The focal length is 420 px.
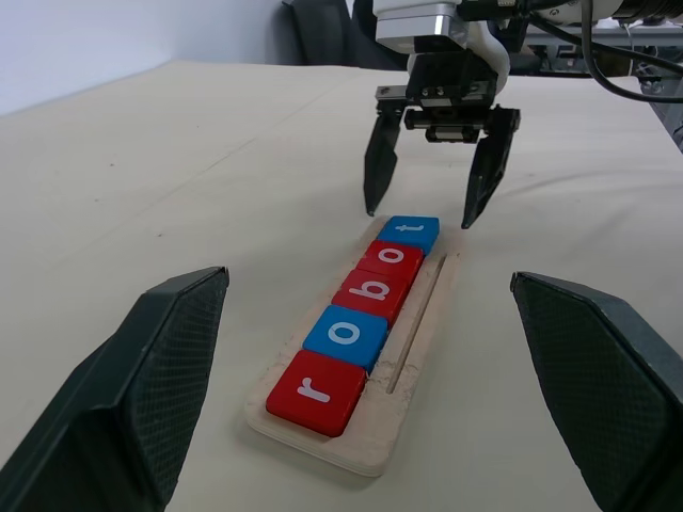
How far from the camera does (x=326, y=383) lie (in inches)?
6.56

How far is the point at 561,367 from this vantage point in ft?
0.267

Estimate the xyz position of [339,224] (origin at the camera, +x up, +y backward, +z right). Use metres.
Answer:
(0.024, -0.296, -0.001)

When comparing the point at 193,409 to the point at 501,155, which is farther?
the point at 501,155

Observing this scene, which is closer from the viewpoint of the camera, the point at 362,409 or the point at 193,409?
the point at 193,409

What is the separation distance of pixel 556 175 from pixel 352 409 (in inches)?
11.22

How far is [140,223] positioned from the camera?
0.312m

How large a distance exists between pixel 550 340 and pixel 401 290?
0.127 meters

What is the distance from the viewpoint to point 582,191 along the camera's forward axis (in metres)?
0.324

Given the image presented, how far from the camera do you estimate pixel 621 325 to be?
0.225 ft

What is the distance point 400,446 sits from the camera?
0.528 feet

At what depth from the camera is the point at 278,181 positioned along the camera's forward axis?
14.17 inches

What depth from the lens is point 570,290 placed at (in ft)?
0.264

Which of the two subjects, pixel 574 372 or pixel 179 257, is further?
pixel 179 257

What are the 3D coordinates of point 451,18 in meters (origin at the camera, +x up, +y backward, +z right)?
(0.116, -0.202, 0.053)

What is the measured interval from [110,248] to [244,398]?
0.553 feet

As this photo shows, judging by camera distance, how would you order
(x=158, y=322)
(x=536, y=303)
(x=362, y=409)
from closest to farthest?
1. (x=158, y=322)
2. (x=536, y=303)
3. (x=362, y=409)

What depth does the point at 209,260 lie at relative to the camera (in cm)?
26.8

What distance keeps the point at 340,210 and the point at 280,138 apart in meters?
0.183

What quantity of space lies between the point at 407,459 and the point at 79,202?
329 millimetres

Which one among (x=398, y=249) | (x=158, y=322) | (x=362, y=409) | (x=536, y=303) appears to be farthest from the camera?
(x=398, y=249)

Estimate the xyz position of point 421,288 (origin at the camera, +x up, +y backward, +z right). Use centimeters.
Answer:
(-1.6, -22.5, 4.2)
